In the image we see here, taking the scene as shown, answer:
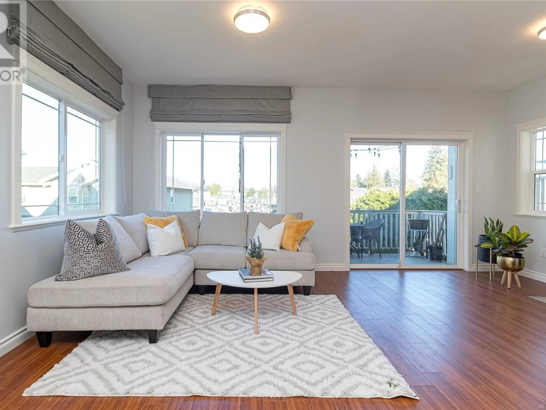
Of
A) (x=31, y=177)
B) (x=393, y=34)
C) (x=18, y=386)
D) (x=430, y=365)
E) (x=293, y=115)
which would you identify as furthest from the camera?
(x=293, y=115)

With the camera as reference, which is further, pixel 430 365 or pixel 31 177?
pixel 31 177

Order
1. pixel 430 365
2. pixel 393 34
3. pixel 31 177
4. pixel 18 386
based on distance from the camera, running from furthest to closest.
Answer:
1. pixel 393 34
2. pixel 31 177
3. pixel 430 365
4. pixel 18 386

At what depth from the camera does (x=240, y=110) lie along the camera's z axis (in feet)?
13.9

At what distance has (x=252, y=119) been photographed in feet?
14.1

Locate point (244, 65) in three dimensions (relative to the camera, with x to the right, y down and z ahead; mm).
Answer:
(-353, -1716, 3617)

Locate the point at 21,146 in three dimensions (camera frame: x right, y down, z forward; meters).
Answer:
(-1.84, -0.43, 2.09)

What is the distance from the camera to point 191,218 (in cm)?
386

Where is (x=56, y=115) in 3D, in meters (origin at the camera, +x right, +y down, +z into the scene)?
(-2.03, -0.84, 2.69)

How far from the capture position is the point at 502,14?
2.61m

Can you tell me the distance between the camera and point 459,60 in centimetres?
351

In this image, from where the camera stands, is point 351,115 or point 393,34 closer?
point 393,34

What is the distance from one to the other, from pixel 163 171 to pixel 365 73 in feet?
10.3

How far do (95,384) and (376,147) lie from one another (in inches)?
174

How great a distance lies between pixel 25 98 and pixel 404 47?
358 cm

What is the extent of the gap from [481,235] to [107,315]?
478 cm

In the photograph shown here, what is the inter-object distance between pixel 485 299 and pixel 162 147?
4517 mm

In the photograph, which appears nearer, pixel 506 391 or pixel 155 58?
pixel 506 391

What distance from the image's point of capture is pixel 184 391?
1.55 meters

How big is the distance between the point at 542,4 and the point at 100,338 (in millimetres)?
4381

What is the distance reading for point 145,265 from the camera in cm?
249

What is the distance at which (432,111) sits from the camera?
14.9ft

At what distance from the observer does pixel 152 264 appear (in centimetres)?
253
